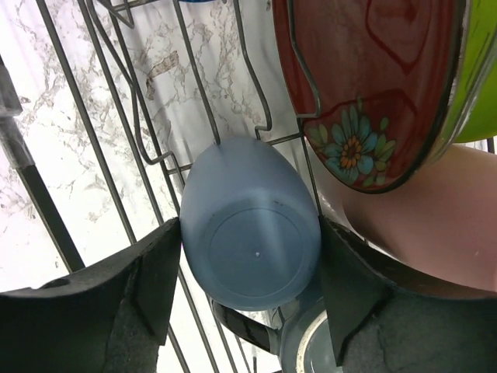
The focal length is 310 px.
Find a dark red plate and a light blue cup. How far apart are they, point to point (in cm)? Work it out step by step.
Dark red plate: at (380, 57), depth ≈ 12.6 cm
Light blue cup: at (251, 232), depth ≈ 11.4 cm
Offset in the image plane ≈ 8.9 cm
Depth offset = 12.6 − 11.4 = 1.2 cm
Distance = √(offset in the image plane² + depth offset²) = √(8.9² + 1.2²) = 9.0 cm
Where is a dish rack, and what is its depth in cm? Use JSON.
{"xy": [121, 13], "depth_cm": 21.1}
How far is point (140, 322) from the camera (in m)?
0.09
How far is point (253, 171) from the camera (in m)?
0.12
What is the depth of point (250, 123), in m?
0.23
